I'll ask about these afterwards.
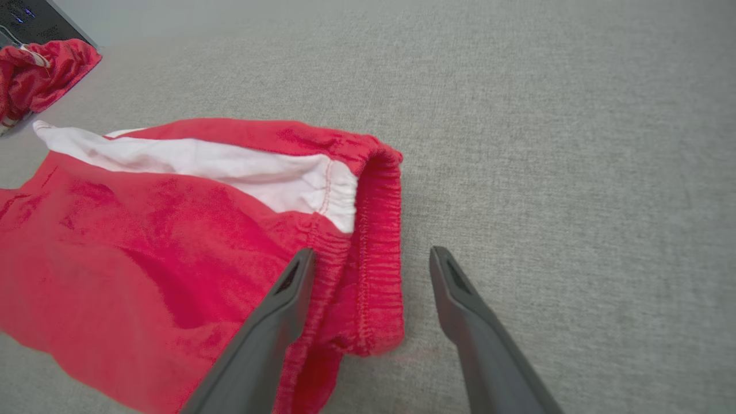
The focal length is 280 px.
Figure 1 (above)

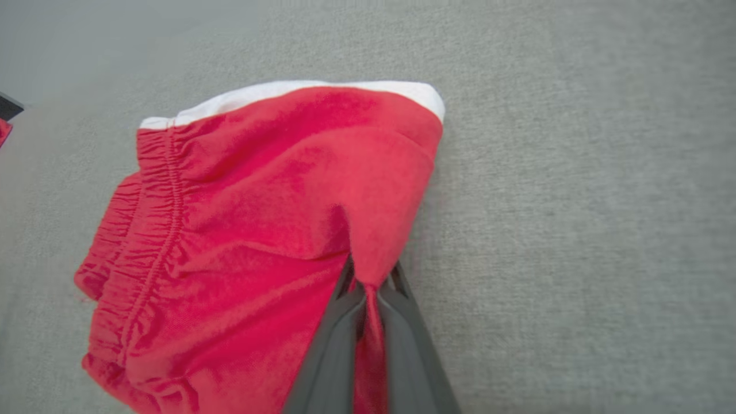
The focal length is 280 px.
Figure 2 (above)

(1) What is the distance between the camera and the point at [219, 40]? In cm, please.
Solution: 25.3 cm
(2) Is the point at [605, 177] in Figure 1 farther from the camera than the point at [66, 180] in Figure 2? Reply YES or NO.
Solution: NO
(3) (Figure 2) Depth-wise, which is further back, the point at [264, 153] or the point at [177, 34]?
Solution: the point at [177, 34]
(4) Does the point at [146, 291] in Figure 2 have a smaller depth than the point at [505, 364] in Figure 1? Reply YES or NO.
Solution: NO
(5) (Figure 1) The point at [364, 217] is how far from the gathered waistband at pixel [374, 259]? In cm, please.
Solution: 1.9 cm
